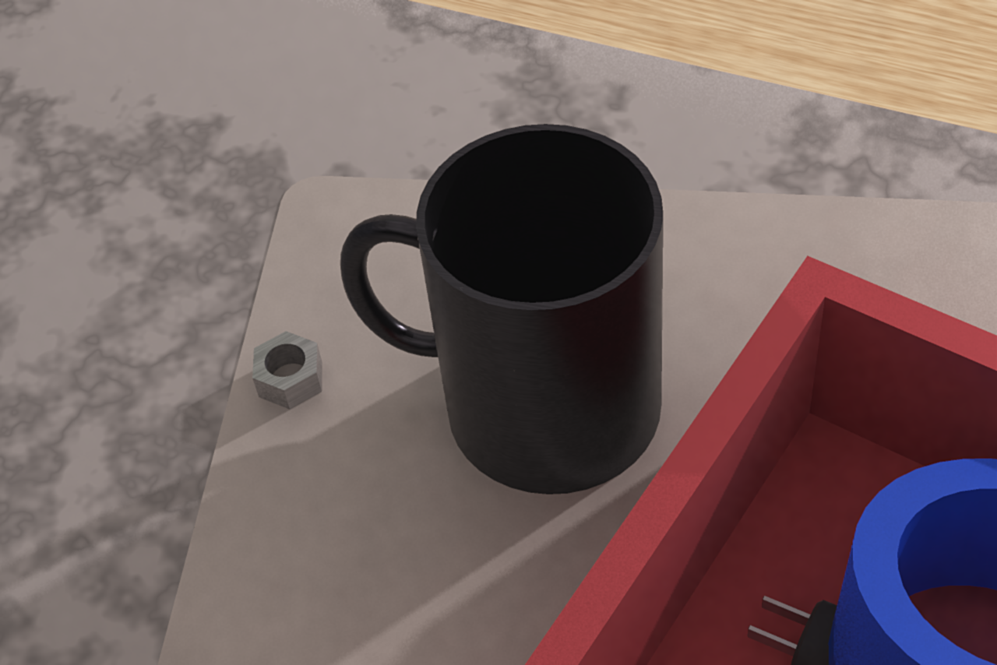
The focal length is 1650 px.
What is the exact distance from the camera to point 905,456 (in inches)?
24.52

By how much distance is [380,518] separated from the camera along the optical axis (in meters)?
0.627

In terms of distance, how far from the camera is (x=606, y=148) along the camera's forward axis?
1.912 ft

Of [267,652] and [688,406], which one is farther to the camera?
[688,406]

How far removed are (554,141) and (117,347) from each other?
217mm

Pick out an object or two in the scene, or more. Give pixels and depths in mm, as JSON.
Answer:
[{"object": "mug", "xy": [540, 360], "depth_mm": 560}]

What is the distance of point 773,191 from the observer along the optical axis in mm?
714

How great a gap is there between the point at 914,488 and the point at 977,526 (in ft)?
0.101

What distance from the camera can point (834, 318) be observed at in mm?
587

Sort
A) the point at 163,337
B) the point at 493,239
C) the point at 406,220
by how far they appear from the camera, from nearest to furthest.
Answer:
the point at 406,220, the point at 493,239, the point at 163,337

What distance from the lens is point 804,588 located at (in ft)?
1.944

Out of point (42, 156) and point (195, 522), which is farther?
point (42, 156)

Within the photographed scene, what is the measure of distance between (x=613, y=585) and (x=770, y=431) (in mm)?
108

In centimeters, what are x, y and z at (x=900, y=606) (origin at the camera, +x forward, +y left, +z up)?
(50.2, -12.2, -8.3)

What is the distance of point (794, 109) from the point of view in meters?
0.743

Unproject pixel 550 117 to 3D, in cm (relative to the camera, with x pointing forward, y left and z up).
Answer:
(75.1, -2.4, 9.8)

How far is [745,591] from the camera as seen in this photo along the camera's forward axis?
59.4 centimetres

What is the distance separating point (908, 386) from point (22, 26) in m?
0.475
